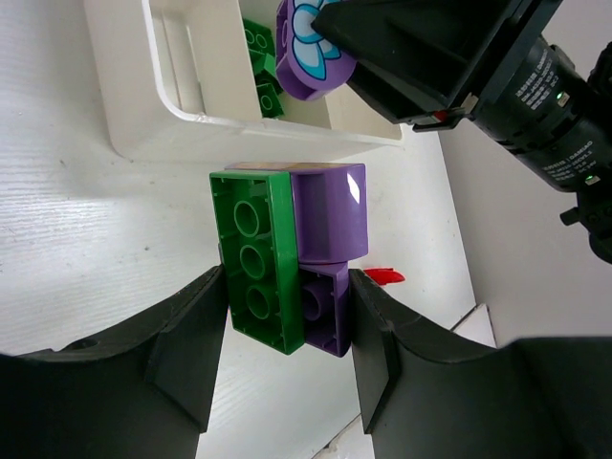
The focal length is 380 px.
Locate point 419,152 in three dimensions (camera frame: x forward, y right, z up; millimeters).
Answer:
(651, 194, 144)

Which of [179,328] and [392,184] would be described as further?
[392,184]

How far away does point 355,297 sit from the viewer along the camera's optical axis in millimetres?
123

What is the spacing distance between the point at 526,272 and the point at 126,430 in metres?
0.79

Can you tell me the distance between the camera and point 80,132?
23.8cm

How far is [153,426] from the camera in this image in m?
0.08

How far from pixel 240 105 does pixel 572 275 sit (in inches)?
26.56

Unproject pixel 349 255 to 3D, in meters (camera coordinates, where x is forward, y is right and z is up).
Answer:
(0.125, 0.014, -0.007)

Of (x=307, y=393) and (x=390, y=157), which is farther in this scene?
(x=390, y=157)

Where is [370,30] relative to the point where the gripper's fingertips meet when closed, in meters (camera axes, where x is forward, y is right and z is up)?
(0.041, 0.038, 0.121)

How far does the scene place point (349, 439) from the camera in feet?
1.24

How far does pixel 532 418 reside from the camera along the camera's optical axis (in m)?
0.04

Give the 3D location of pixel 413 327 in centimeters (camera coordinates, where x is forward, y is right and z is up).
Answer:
(8.6, 2.4, -2.1)

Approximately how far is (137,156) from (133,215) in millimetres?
41

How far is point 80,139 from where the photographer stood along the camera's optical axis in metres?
0.24

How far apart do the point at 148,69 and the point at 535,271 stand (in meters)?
0.74

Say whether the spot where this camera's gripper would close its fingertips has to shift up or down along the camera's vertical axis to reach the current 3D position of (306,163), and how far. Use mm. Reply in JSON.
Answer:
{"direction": "up", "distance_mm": 43}

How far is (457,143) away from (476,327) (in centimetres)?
36.6

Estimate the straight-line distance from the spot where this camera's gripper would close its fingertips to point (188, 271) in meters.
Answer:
0.15

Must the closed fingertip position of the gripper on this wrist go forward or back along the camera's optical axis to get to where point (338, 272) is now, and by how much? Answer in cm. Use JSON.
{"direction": "back", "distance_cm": 2.8}

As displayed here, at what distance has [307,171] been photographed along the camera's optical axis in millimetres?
119

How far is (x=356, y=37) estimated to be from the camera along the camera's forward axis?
7.49 inches

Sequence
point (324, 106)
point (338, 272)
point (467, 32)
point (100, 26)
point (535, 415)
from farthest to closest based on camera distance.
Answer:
point (324, 106), point (100, 26), point (467, 32), point (338, 272), point (535, 415)

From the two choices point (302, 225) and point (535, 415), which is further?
point (302, 225)

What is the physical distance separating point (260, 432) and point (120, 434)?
0.27 metres

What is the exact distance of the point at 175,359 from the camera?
0.292ft

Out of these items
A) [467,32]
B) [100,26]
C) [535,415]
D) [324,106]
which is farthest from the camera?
[324,106]
